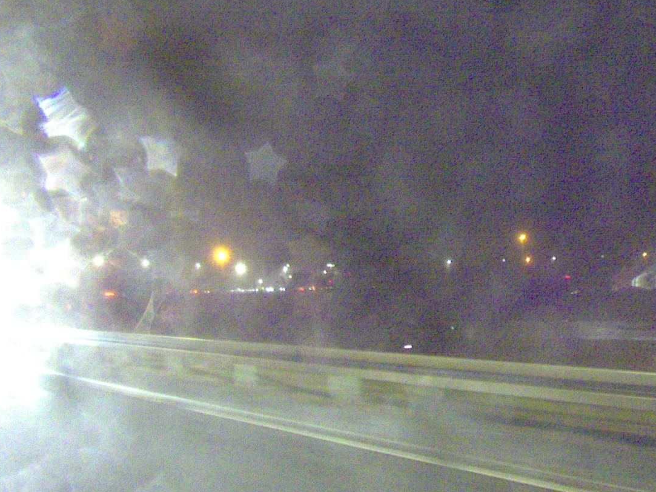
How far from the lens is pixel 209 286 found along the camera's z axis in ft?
88.6

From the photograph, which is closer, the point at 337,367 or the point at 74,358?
the point at 337,367

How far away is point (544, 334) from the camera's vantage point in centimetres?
935

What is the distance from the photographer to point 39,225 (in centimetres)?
1894

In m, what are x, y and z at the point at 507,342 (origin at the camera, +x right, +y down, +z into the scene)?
(2.98, 1.54, 9.88)

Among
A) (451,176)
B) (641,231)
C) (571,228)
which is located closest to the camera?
(641,231)

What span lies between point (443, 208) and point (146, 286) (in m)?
10.9

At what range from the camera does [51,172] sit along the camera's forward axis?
703 inches

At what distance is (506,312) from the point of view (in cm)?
1052

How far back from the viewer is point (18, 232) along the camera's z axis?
19.9 meters

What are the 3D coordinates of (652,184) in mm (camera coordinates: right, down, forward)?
(5802, -1064, 10760)

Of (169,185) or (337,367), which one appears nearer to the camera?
(337,367)

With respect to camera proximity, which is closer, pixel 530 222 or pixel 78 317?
pixel 530 222

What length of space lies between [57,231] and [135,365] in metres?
10.6

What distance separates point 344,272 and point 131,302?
7.34 m

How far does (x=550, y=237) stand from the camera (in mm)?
13189

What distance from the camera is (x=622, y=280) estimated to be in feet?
36.8

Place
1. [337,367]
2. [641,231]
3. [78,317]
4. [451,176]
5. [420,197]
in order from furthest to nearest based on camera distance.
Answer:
[78,317] → [420,197] → [451,176] → [641,231] → [337,367]

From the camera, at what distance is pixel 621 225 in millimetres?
12335

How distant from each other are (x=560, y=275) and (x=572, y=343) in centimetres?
218

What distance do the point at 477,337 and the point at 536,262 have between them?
194cm

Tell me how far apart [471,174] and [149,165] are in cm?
702

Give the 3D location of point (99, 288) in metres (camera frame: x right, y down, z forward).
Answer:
(-10.91, 1.97, 29.04)
